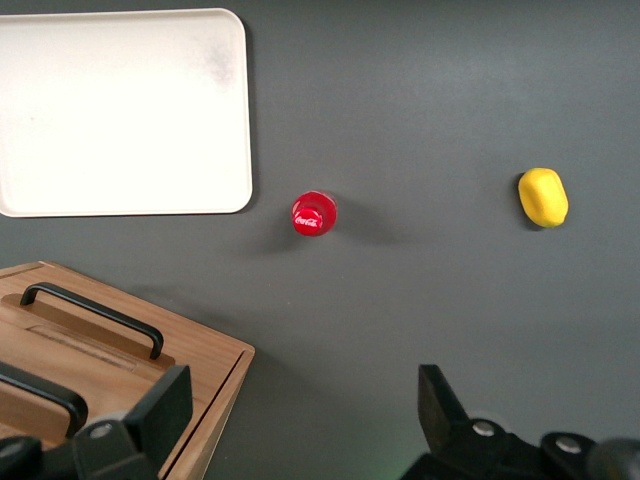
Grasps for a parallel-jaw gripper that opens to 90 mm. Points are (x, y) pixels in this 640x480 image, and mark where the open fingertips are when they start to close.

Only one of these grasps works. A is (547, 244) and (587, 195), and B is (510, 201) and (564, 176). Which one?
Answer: B

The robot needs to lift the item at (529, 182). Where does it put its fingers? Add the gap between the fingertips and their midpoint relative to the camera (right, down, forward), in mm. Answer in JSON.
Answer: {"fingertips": [[519, 220], [561, 172]], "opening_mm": 83, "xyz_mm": [290, -59, 515]}

